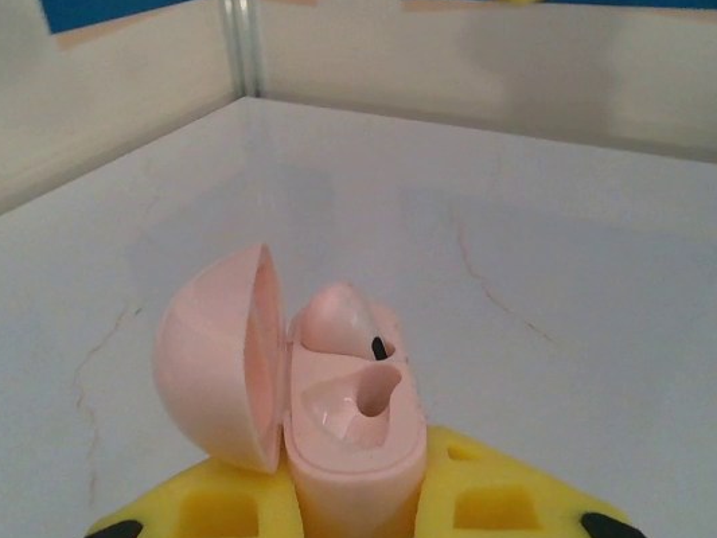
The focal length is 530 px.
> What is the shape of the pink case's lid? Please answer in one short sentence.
The lid is shaped like a rounded, hollow dome.
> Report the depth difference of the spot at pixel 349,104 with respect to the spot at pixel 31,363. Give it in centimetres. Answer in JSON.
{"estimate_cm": 41.0}
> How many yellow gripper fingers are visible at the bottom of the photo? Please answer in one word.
Two
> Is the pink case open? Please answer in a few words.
Yes, it is open.
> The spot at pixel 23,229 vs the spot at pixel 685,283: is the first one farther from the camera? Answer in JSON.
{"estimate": true}
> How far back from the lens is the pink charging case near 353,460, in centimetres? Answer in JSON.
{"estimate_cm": 6.9}
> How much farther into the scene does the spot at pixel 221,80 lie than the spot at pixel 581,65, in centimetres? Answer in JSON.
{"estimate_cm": 16.6}
